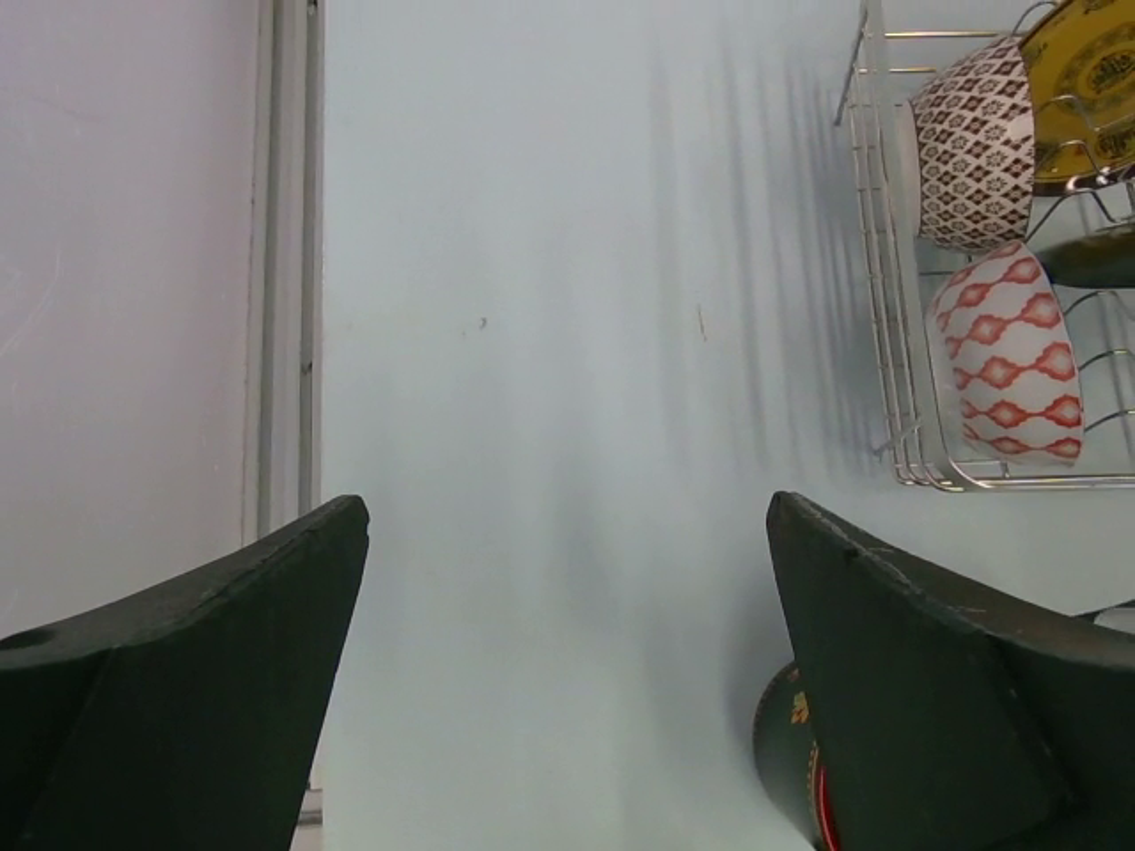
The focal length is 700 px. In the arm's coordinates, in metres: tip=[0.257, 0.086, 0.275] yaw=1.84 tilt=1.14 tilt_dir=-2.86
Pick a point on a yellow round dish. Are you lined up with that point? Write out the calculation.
Yellow round dish: pixel (1077, 52)
Where the gripper would land if lowered straight down: (585, 571)
Gap right in the picture ≈ 0.276 m
Gap up in the picture ≈ 0.271 m
Picture right, in the arm's axes = (cos(yaw), sin(yaw)) = (cos(1.84), sin(1.84)) = (-0.266, 0.964)
Picture up, in the arm's axes = (-sin(yaw), cos(yaw)) = (-0.964, -0.266)
Move = gap right × picture right + gap up × picture up = 0.276 × (-0.266, 0.964) + 0.271 × (-0.964, -0.266) = (-0.335, 0.194) m
Target = tip + move = (0.257, 0.086) + (-0.335, 0.194) = (-0.078, 0.280) m
Length of the move = √((-0.335)² + 0.194²) = 0.387 m
Lined up (within 0.02 m)? 0.387 ≥ 0.02, so no
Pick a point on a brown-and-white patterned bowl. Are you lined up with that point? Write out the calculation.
Brown-and-white patterned bowl: pixel (967, 146)
Where the gripper would land if lowered straight down: (585, 571)
Gap right in the picture ≈ 0.194 m
Gap up in the picture ≈ 0.198 m
Picture right, in the arm's axes = (cos(yaw), sin(yaw)) = (cos(1.84), sin(1.84)) = (-0.266, 0.964)
Picture up, in the arm's axes = (-sin(yaw), cos(yaw)) = (-0.964, -0.266)
Move = gap right × picture right + gap up × picture up = 0.194 × (-0.266, 0.964) + 0.198 × (-0.964, -0.266) = (-0.242, 0.134) m
Target = tip + move = (0.257, 0.086) + (-0.242, 0.134) = (0.015, 0.220) m
Length of the move = √((-0.242)² + 0.134²) = 0.277 m
Lined up (within 0.02 m)? 0.277 ≥ 0.02, so no
